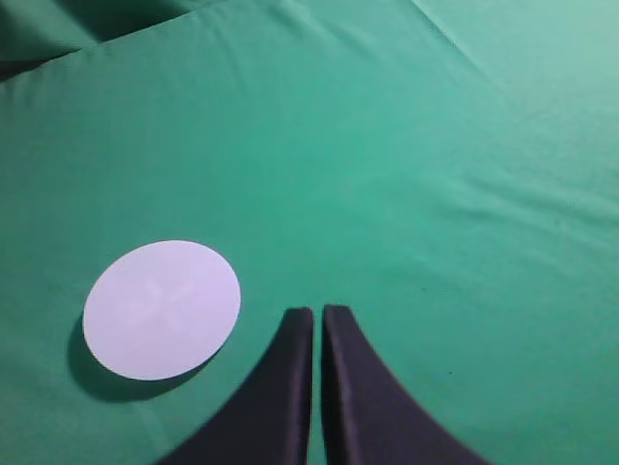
From where the picture was taken, the spot at (414,303) is about 384 millimetres away.
The distance between the lens and the spot at (206,448) is 68 millimetres.
Along the camera's viewing axis, the spot at (570,20) is 539 millimetres out.
The Euclidean distance from the spot at (241,409) to the spot at (570,20) measures 593 millimetres.
